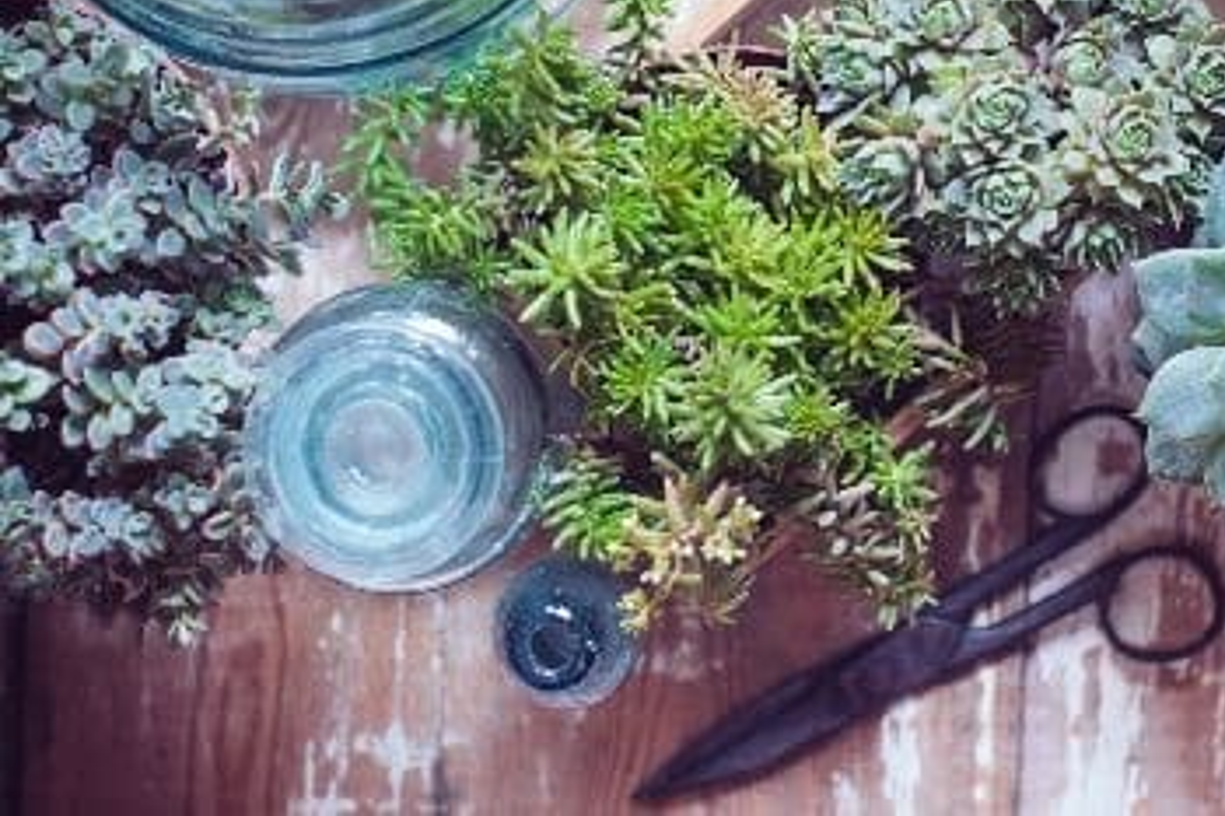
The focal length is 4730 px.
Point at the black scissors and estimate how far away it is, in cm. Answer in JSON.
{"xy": [953, 632], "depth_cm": 143.9}
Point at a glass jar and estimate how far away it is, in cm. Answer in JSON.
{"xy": [400, 436], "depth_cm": 136.6}
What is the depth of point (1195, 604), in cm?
145.4
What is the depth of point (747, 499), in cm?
136.4
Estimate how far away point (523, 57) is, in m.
1.350
